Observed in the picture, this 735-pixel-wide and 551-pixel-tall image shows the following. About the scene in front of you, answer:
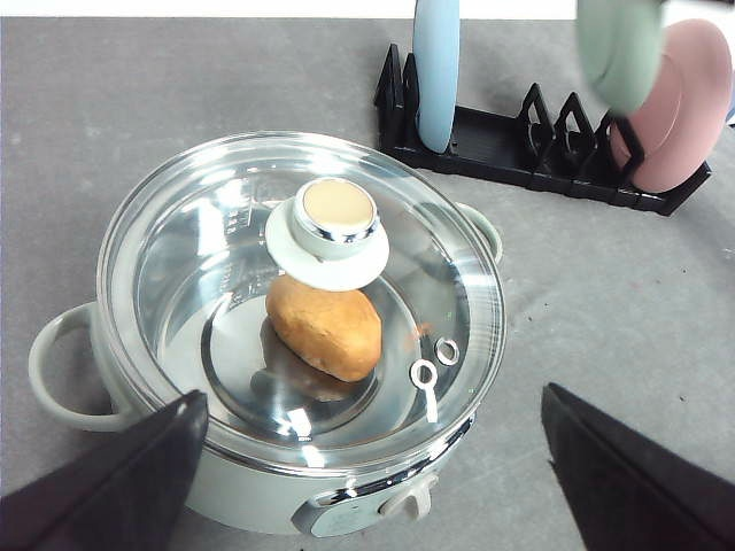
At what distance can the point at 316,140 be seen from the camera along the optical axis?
1.275 ft

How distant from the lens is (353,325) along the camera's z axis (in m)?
0.349

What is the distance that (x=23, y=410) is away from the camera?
1.191 ft

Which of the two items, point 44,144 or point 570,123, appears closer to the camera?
point 44,144

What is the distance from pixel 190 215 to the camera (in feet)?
1.143

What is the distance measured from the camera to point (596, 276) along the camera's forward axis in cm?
59.9

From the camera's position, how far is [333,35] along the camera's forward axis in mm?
764

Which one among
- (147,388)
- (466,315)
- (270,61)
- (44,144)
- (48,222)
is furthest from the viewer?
(270,61)

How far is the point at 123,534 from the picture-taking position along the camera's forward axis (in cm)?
9.0

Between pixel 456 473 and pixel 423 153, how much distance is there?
363mm

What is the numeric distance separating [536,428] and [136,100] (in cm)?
53.1

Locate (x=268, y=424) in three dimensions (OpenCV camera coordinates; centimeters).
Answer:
(-7.9, 10.4, 36.3)

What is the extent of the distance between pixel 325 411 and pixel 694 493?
0.325 meters

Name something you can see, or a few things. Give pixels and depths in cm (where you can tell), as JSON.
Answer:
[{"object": "orange-brown potato", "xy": [324, 327], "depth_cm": 34.7}, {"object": "lid", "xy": [301, 288]}, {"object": "pink plate", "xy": [678, 103], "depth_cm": 57.2}]

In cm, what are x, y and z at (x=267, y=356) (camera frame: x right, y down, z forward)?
(-8.6, 6.1, 39.1)

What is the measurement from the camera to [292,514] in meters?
0.293

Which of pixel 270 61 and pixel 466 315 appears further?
pixel 270 61

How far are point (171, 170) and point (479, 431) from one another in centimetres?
31.5
